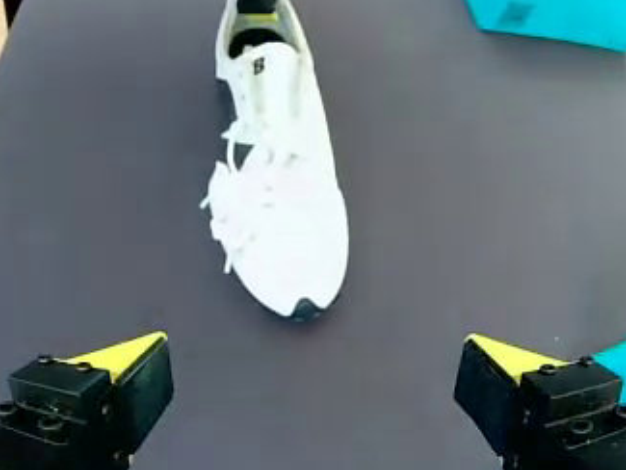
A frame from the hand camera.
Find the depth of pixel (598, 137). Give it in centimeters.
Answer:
Roughly 41.1 cm.
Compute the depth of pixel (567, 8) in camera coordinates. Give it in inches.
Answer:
Close to 15.1 in.
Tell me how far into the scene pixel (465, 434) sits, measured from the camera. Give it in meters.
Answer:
Looks like 0.321 m.
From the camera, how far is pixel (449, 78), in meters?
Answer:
I'd estimate 0.414 m.
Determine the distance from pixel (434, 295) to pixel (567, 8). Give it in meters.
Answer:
Just about 0.403 m.
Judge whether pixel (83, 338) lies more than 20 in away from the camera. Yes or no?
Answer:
no
